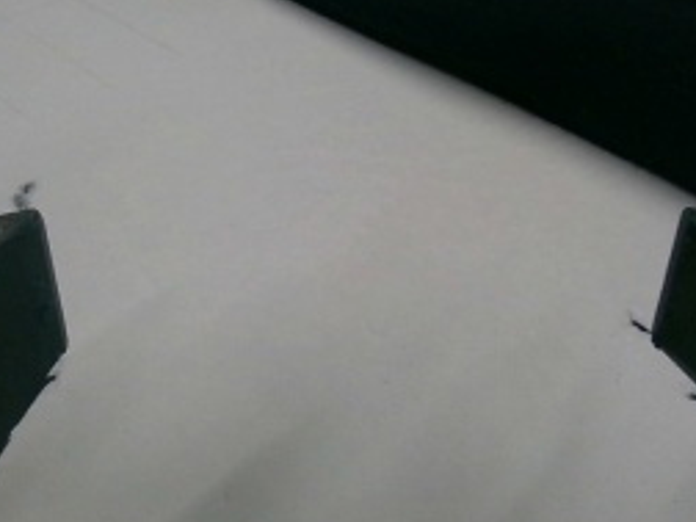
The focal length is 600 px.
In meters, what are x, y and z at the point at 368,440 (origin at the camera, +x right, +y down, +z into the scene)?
(0.004, 0.038, 0.128)

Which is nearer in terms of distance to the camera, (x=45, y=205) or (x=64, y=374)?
(x=64, y=374)

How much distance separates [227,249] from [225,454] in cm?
5.7

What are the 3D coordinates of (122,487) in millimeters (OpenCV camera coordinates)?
(-45, 45, 116)

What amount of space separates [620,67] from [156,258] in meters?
0.157

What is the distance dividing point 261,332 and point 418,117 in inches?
4.10

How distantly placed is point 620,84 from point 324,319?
12.8 cm

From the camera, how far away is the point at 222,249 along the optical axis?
0.525ft

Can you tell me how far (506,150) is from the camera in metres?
0.200

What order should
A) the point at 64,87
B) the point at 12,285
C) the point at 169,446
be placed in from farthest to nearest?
the point at 64,87
the point at 169,446
the point at 12,285

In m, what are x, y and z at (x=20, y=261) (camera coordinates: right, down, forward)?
(-0.042, 0.000, 0.075)

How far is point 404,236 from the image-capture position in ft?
0.556

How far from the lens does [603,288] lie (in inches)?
6.39

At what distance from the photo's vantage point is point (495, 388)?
139 millimetres

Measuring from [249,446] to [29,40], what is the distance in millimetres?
189

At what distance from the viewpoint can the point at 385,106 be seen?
212 millimetres

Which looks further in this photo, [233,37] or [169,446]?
[233,37]

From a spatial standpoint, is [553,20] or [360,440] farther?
[553,20]

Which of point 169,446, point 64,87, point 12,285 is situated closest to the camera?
point 12,285

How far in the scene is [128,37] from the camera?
0.761ft

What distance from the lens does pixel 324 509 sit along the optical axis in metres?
0.117

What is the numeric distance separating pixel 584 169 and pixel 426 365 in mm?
96

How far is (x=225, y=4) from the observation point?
10.09 inches
